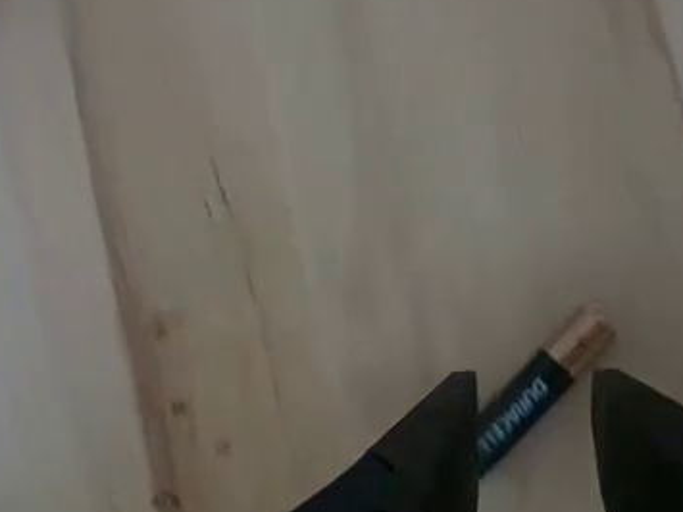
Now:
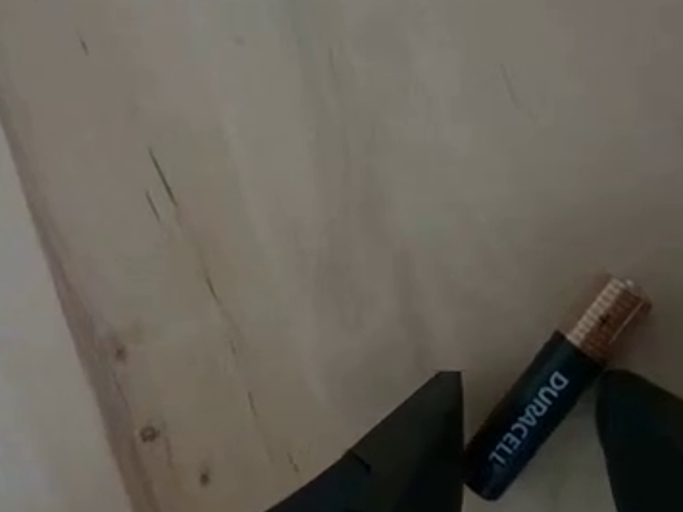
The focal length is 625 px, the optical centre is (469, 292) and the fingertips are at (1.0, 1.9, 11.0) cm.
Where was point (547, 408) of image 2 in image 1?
[529, 409]
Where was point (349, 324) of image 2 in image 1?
[366, 328]
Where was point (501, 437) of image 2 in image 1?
[488, 428]
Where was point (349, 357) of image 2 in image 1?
[364, 356]
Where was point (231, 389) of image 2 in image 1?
[258, 376]
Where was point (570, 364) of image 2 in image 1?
[550, 374]
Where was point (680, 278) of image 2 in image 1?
[639, 316]
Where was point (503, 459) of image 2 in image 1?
[488, 446]
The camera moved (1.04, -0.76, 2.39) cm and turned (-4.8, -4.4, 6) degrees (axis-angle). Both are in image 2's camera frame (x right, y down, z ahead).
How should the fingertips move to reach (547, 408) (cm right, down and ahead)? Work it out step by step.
In image 1: (529, 409)
Lens distortion: small
Corrected for the turn = (529, 409) rotated by (4.8, 4.4, -6) degrees = (586, 347)
Parallax in y = 347 - 408 = -61 px
Pixels from centre = 347 - 292 = 55 px
Depth = (focal length · move down - pixels from centre · move ahead) / parallax = (625 · (-0.76) - 55 · 2.39) / (-61) = (-475 - 131.45) / (-61) = -606.45 / (-61) = 9.9 cm
Right of the camera = (x - centre x) · depth / focal length = (547 - 469) · 9.9 / 625 = 1.2 cm
Down from the camera = (y - centre y) · depth / focal length = (408 - 292) · 9.9 / 625 = 1.8 cm
From the fingertips = (right, down, depth) - fingertips = (1.2, 1.8, 9.9) - (1.0, 1.9, 11.0) = (0.2, -0.1, -1.1) cm
Between the fingers? yes
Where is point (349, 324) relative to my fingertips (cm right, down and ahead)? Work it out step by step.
In image 1: (366, 328)
Lens distortion: small
Corrected for the turn = (366, 328) rotated by (4.8, 4.4, -6) degrees = (416, 284)
Parallax in x = 416 - 349 = 67 px
Pixels from centre = 416 - 469 = -53 px
Depth = (focal length · move right - pixels from centre · move ahead) / parallax = (625 · 1.04 - (-53) · 2.39) / 67 = (650 - (-126.67)) / 67 = 776.67 / 67 = 11.6 cm
Right of the camera = (x - centre x) · depth / focal length = (349 - 469) · 11.6 / 625 = -2.2 cm
Down from the camera = (y - centre y) · depth / focal length = (324 - 292) · 11.6 / 625 = 0.6 cm
From the fingertips = (right, down, depth) - fingertips = (-2.2, 0.6, 11.6) - (1.0, 1.9, 11.0) = (-3.2, -1.3, 0.6) cm
Between the fingers? maybe
